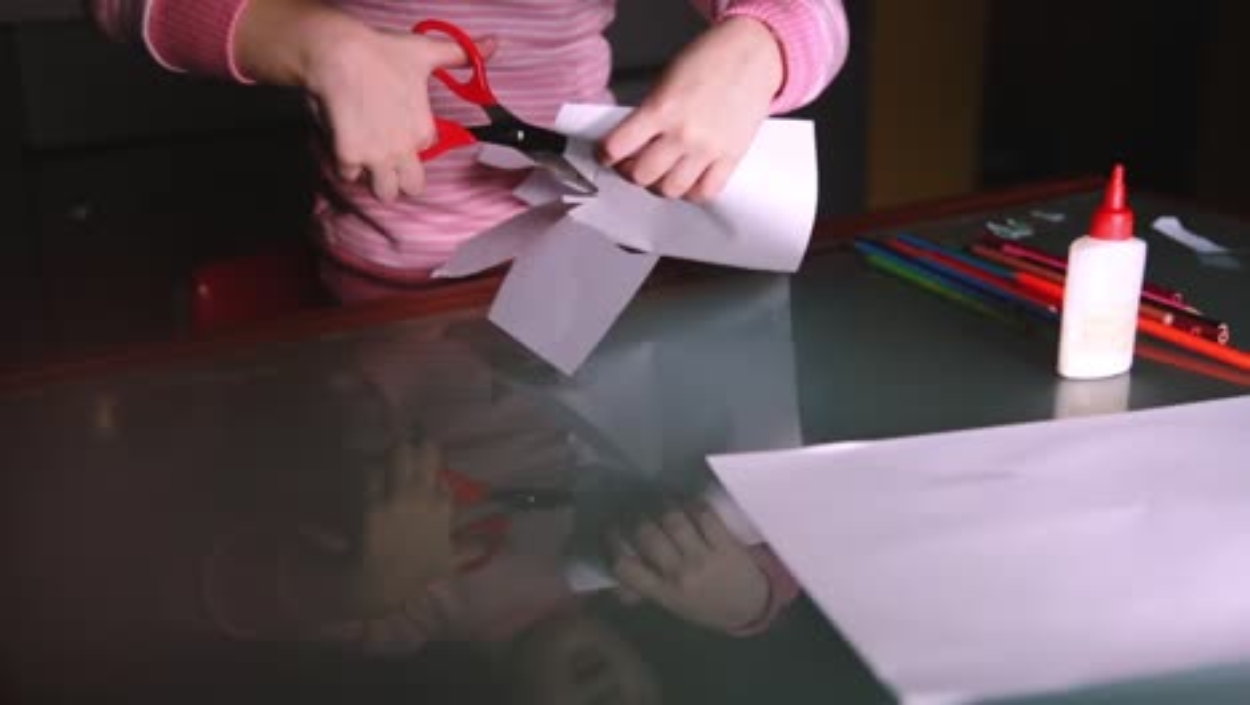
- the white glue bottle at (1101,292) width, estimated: 0.04 meters
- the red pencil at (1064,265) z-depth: 1.37 meters
